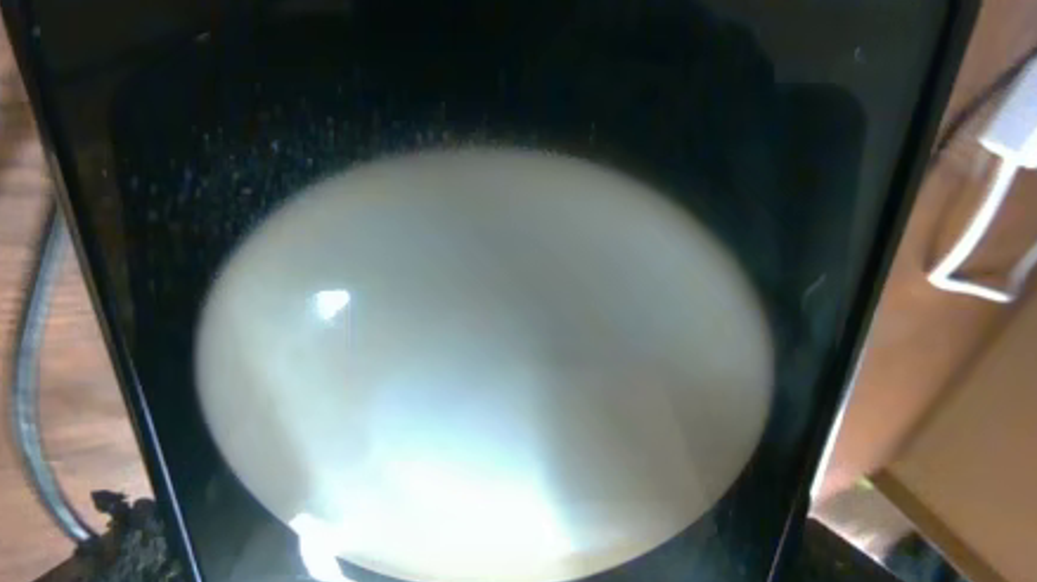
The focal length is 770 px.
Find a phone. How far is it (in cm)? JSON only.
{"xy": [486, 119], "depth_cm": 6.3}
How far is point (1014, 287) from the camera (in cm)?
67.7
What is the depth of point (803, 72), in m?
0.061
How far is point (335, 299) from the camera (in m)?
0.070
